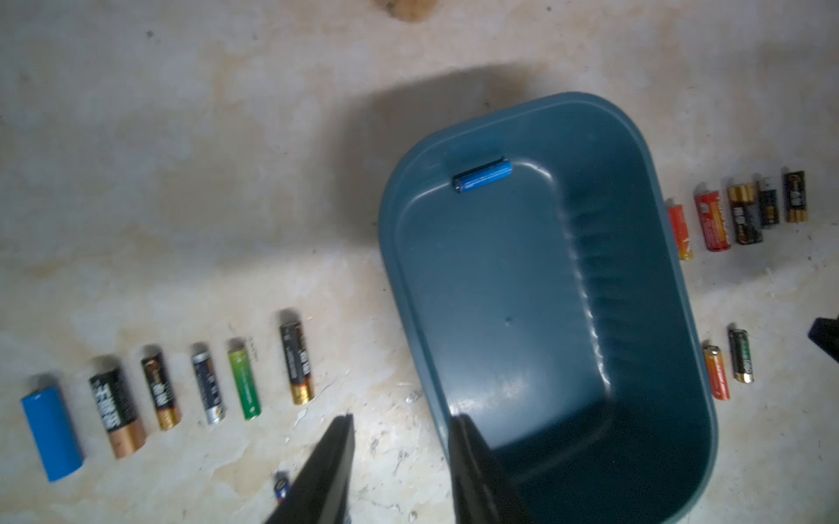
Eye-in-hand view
Operator: The small dark battery located at 738,337 closer than 700 mm to the fingertips? Return a boolean.
Robot: true
